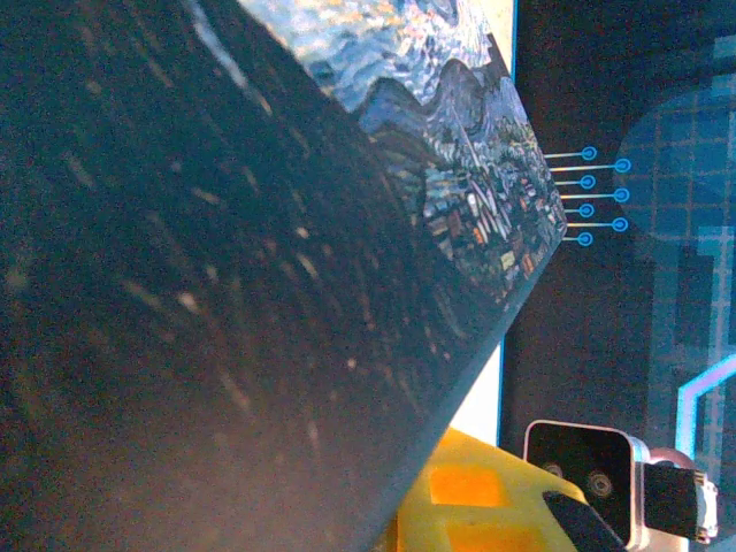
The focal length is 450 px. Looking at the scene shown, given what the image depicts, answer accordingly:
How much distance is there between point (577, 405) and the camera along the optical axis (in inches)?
22.92

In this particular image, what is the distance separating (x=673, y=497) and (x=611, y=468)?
0.020 m

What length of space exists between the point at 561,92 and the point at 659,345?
0.346m

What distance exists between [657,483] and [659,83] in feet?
1.787

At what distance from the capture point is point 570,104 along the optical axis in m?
0.585

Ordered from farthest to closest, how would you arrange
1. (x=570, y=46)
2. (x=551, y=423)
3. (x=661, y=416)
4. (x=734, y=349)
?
(x=570, y=46), (x=661, y=416), (x=734, y=349), (x=551, y=423)

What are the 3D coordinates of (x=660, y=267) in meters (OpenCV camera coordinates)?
(0.354, -0.010, 0.537)

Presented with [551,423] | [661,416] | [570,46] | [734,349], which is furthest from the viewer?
[570,46]

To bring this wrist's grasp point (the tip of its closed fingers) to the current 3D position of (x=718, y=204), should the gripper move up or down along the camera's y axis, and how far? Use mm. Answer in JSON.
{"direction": "up", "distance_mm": 116}

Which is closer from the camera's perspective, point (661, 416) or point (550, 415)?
point (661, 416)

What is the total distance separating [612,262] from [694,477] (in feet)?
1.500

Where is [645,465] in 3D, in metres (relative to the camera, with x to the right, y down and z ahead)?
(0.104, 0.071, 0.166)

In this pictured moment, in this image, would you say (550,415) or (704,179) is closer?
(704,179)

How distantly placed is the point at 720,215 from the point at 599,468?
19.07 inches

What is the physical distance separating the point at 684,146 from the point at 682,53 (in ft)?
0.362

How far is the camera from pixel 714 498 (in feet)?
0.550

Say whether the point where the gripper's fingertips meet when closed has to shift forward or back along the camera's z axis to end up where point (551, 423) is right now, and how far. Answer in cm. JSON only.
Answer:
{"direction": "forward", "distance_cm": 9.1}

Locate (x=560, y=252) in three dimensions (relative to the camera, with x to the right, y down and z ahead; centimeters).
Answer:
(25.6, -3.0, 59.2)

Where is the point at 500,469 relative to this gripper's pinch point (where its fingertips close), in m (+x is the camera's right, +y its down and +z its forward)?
(0.019, -0.004, -0.025)

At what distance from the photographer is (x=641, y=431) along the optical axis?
547 mm

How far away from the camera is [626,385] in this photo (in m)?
0.555

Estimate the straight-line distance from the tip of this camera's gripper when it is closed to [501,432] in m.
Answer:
0.601

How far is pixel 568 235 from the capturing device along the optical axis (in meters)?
0.585

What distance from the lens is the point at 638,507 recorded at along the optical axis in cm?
16.1

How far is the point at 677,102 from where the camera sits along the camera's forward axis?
0.527 metres

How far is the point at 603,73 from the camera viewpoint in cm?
56.6
